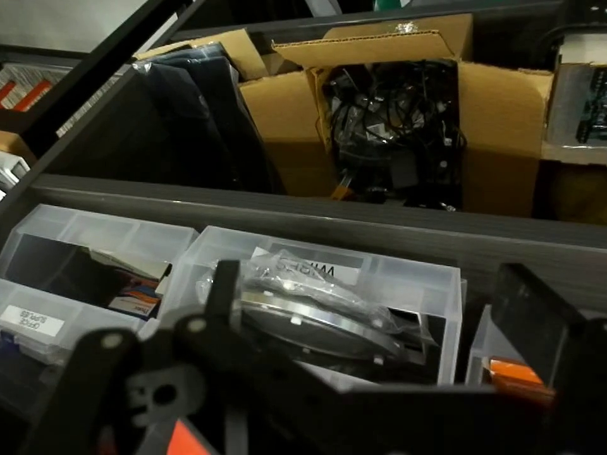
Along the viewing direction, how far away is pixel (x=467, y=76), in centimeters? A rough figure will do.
56 cm
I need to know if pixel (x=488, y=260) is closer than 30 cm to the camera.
No
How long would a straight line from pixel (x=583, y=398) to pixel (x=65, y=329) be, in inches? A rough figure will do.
19 in
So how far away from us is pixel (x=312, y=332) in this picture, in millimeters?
435 mm
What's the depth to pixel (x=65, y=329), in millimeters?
464 mm
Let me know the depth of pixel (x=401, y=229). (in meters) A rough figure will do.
0.41 m
